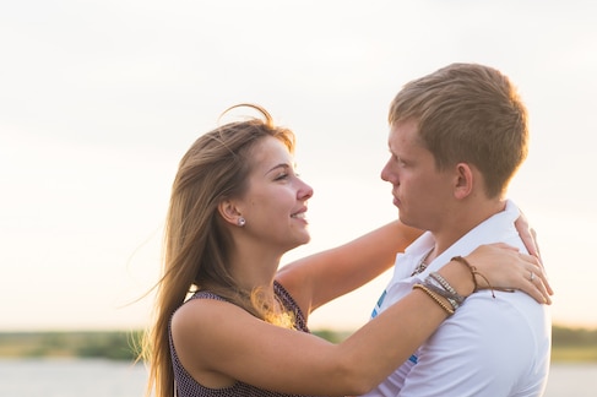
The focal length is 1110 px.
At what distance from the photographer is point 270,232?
3.77m

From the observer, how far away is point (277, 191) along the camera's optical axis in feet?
12.5

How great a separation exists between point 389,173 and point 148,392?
4.51 feet

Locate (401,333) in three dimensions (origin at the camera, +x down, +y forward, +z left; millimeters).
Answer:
(382, 3146, -290)

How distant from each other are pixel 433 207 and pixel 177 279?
96cm

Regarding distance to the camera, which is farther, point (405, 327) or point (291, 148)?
point (291, 148)

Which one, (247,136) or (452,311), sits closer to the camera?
(452,311)

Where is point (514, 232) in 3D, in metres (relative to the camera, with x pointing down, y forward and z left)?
(0.10, 3.43, -0.66)

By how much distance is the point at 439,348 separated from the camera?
10.4 feet

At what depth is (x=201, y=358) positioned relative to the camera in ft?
11.5

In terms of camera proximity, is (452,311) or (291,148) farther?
(291,148)

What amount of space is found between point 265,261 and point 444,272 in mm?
849

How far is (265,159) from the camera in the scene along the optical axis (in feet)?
12.6

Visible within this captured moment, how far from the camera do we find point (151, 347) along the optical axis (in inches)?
155

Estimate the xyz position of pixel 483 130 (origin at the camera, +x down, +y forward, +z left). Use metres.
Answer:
(-0.20, 3.28, -0.54)

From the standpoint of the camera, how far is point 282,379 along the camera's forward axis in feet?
10.9

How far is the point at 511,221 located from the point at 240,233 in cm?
94

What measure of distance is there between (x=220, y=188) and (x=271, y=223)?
217 millimetres

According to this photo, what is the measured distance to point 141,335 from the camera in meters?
4.19

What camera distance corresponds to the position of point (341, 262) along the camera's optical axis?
437 cm

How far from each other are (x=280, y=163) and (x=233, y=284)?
45 cm
